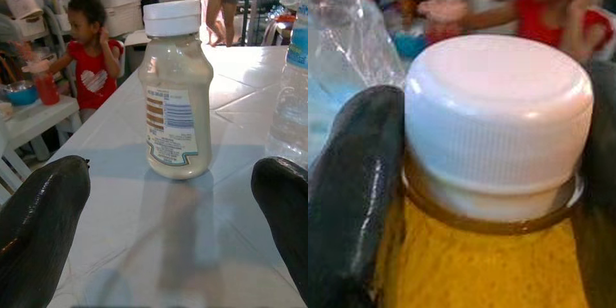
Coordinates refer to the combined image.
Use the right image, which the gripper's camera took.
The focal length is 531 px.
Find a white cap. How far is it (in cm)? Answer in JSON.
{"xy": [499, 120], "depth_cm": 7.1}
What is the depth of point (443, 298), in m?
0.086
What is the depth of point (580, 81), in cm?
7.9
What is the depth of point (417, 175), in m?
0.079
